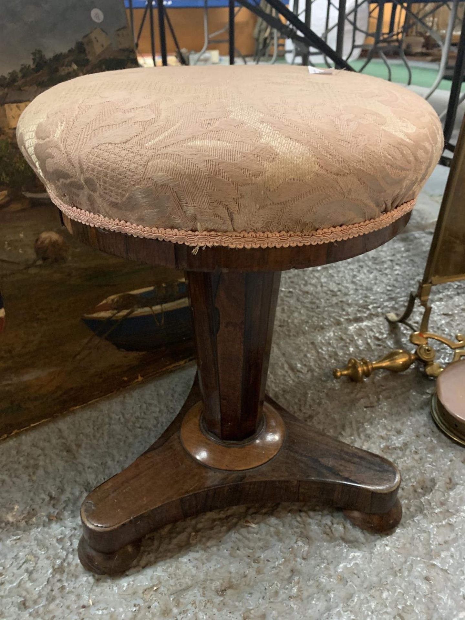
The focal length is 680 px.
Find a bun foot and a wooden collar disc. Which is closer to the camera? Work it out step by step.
Bun foot: at (107, 558), depth ≈ 73.4 cm
Wooden collar disc: at (232, 449), depth ≈ 81.1 cm
Compare the depths: 73.4 < 81.1
Answer: bun foot
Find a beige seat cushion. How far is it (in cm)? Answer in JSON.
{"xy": [231, 152], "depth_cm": 51.1}
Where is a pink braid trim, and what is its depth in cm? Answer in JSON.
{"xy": [233, 235], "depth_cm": 53.8}
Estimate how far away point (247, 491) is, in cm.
78.1
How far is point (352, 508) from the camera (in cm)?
78.6
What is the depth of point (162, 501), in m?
0.752
